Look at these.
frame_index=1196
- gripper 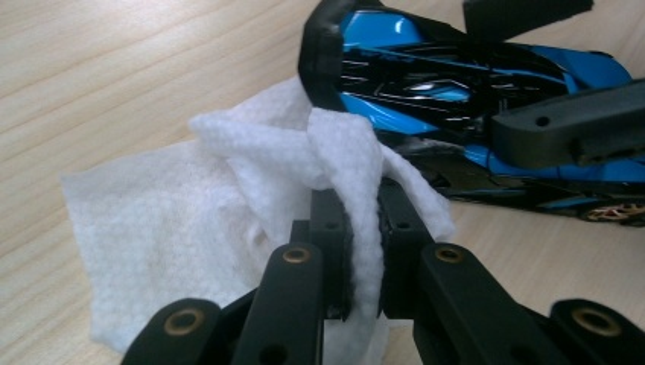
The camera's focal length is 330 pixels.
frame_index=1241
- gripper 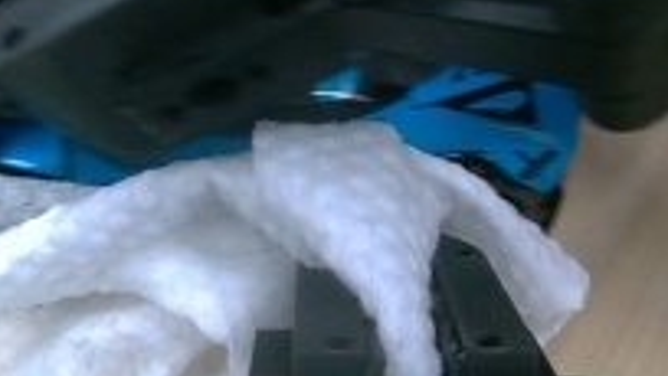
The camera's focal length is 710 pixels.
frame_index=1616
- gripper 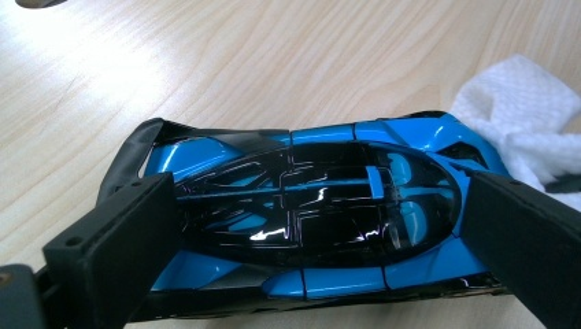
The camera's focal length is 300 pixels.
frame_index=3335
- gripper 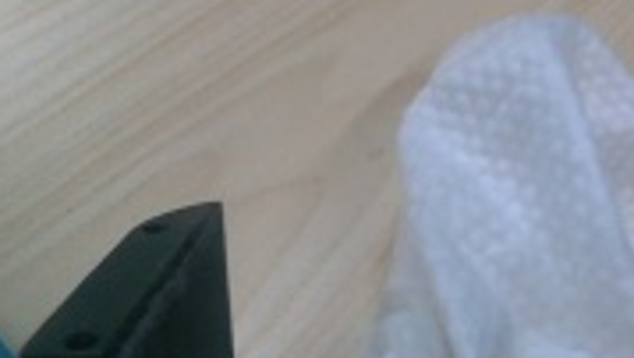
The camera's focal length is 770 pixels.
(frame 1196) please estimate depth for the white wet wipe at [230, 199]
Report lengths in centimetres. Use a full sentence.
The depth of the white wet wipe at [230, 199] is 9.4 cm.

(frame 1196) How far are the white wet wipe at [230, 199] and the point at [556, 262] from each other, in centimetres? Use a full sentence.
Between the white wet wipe at [230, 199] and the point at [556, 262], the distance is 11.8 cm.

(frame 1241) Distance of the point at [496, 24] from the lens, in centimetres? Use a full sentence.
In camera coordinates, the point at [496, 24] has a depth of 6.3 cm.

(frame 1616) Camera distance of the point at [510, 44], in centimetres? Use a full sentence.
Seen from the camera, the point at [510, 44] lies at a depth of 17.2 cm.

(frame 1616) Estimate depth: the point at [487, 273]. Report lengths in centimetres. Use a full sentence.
Judging by eye, the point at [487, 273] is 8.4 cm from the camera.

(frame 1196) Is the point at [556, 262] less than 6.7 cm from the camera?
nope

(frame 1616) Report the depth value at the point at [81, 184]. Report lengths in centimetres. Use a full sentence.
The range from the camera to the point at [81, 184] is 13.7 cm.

